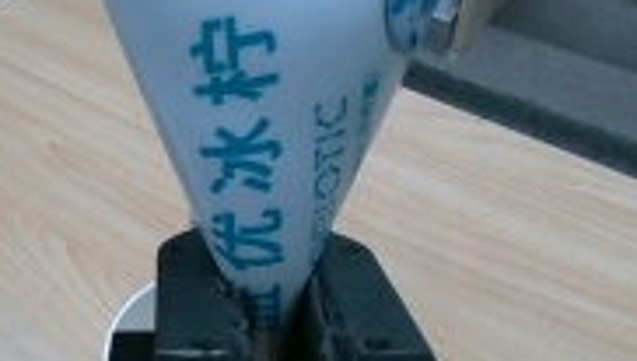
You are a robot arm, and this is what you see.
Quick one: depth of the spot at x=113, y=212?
0.428m
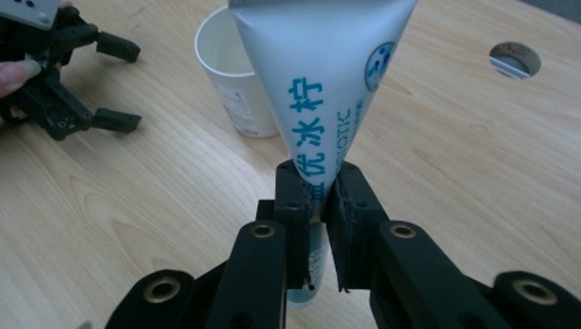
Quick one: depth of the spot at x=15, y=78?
0.226m
